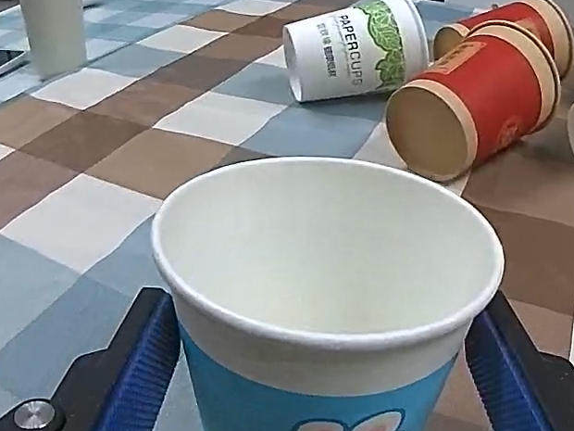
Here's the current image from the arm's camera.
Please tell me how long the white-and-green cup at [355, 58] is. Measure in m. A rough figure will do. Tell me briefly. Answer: I'd put the white-and-green cup at [355, 58] at 0.10 meters.
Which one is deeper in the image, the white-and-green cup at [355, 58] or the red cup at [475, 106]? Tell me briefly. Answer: The white-and-green cup, it's more distant.
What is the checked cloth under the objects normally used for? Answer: A cloth like that is normally used to cover and protect a table.
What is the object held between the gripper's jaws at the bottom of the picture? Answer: It is a paper cup with a blue outside and a white inside.
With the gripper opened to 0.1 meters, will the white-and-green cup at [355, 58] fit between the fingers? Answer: Yes
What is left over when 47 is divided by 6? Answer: The remainder is 5, because 6 times 7 is 42.
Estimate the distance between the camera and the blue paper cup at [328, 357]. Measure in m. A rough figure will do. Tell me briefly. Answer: 0.09 meters.
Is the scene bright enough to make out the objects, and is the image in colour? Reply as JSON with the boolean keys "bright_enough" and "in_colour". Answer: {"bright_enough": true, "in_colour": true}
